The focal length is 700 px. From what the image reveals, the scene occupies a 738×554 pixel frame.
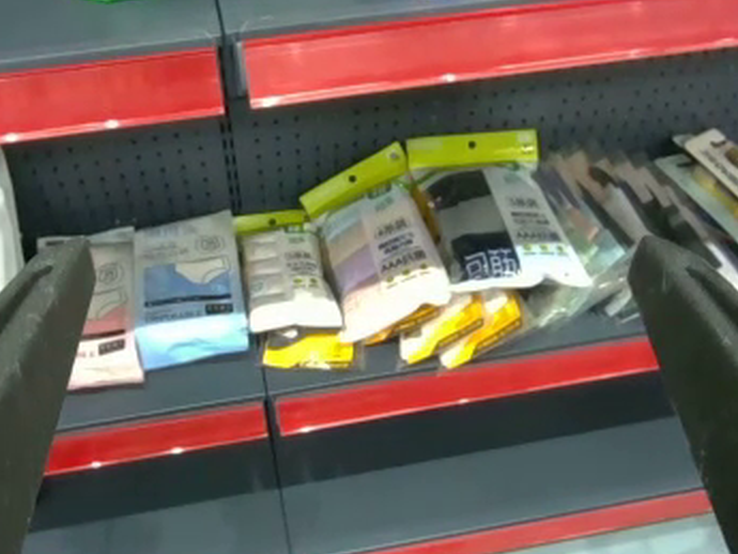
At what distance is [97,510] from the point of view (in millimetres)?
1043

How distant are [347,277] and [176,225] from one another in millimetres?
220

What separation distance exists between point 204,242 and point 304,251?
0.118m

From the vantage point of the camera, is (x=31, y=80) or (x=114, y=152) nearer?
(x=31, y=80)

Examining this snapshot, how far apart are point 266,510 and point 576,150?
26.60 inches

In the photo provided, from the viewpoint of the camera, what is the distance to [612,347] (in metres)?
0.810

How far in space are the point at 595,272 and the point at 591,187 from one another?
16.9 centimetres

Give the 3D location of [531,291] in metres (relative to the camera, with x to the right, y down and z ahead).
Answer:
(0.167, 0.016, 0.779)

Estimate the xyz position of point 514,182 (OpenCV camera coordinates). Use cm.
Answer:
(16.1, -10.7, 83.8)

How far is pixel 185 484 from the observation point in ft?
3.540

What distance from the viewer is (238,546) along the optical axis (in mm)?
1030

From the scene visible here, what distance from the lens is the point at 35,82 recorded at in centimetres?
40.5

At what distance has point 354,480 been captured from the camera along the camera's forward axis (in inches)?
43.57

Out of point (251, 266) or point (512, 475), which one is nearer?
point (251, 266)

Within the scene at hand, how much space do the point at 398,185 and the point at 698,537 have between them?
2.532 feet

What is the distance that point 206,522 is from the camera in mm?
1047

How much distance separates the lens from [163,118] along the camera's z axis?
1.413ft

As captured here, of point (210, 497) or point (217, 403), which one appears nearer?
point (217, 403)

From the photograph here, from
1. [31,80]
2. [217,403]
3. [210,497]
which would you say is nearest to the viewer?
[31,80]

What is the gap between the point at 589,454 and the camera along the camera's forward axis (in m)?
1.158

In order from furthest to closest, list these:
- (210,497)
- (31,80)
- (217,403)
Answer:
1. (210,497)
2. (217,403)
3. (31,80)

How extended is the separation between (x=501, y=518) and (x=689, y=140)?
593 mm

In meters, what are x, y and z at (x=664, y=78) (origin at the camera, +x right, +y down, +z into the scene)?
(0.371, -0.254, 0.958)
